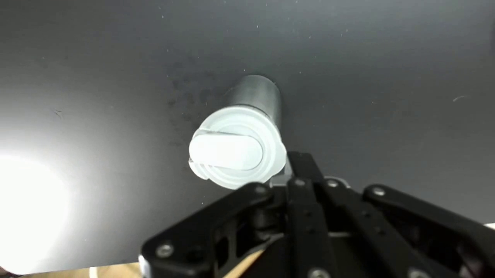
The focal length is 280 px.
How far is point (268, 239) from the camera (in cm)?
12.4
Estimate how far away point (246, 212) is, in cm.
10.8
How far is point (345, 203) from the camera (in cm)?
10.6
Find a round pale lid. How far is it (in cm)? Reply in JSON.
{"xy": [238, 153], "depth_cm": 27.4}
